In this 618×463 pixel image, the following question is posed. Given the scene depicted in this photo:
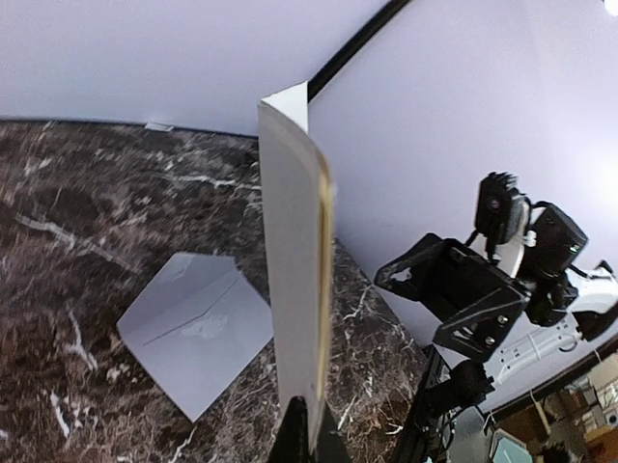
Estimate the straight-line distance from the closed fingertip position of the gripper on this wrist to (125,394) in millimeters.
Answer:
257

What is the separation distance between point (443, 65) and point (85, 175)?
30.40 inches

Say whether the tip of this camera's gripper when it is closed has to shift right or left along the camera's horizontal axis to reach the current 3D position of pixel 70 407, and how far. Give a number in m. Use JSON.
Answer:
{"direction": "left", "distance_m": 0.203}

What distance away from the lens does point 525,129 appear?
1.991 feet

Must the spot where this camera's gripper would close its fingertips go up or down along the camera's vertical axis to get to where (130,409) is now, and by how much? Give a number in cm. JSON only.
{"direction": "down", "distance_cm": 11.1}

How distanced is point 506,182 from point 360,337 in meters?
0.439

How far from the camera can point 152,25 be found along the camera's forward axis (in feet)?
1.319

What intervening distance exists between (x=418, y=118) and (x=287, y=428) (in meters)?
0.787

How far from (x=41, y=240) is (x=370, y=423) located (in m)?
0.516

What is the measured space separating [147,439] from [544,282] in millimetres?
436

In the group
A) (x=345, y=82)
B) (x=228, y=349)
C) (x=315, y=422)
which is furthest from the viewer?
(x=345, y=82)

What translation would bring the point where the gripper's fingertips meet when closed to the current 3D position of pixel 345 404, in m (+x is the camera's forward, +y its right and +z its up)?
(0.356, 0.063, -0.203)

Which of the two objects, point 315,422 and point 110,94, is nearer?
point 315,422

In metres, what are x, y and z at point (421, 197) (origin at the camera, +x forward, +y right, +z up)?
(0.755, 0.287, 0.085)

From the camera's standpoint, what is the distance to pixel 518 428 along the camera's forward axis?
262.4 centimetres

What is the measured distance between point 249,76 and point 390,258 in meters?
0.546

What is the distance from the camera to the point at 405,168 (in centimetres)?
76.5

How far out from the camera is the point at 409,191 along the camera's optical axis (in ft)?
2.516

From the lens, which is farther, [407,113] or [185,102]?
[407,113]

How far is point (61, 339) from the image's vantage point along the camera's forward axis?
0.803 ft

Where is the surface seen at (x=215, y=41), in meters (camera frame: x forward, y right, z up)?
(0.517, -0.154, 0.344)

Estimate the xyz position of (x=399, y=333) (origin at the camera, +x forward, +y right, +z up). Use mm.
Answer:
(703, 221, -226)

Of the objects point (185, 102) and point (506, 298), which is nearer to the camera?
point (506, 298)

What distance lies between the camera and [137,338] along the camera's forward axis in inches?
11.97

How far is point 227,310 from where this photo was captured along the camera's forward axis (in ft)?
1.374

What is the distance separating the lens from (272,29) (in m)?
0.574

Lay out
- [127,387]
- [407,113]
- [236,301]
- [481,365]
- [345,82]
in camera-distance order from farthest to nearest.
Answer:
[345,82] → [407,113] → [481,365] → [236,301] → [127,387]
